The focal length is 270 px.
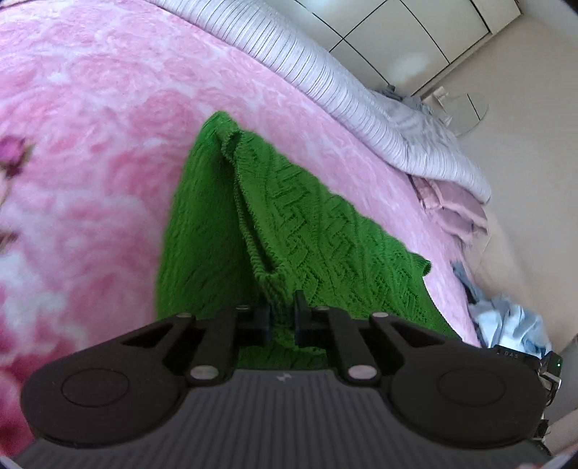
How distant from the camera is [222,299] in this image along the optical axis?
0.173m

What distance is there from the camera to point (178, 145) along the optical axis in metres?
0.262

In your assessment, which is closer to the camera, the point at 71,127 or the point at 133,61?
the point at 71,127

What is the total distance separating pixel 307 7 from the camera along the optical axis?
1540mm

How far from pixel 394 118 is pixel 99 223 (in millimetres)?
1216

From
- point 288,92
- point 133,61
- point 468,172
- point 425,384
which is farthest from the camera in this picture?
point 468,172

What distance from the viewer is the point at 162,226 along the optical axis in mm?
194

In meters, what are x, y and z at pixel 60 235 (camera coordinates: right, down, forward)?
(-0.142, 0.003, 0.129)

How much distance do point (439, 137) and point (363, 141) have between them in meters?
0.542

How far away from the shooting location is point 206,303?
6.50 inches

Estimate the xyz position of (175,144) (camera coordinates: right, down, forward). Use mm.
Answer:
(-113, -91, 258)

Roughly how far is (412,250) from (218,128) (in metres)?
0.545

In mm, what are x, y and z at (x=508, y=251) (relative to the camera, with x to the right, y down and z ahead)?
(1123, 110, 983)

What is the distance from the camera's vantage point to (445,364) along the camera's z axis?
5.5 centimetres

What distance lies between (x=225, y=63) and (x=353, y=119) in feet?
1.433

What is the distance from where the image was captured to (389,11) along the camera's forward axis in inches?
59.51

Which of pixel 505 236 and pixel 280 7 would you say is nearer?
pixel 505 236

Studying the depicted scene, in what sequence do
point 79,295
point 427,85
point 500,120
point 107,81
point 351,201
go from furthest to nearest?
point 427,85 → point 500,120 → point 351,201 → point 107,81 → point 79,295

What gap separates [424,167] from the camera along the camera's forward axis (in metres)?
0.911

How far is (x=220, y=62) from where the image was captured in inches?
18.91

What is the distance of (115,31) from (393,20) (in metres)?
2.242

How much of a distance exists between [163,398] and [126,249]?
14.2 centimetres

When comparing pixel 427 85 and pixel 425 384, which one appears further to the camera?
pixel 427 85
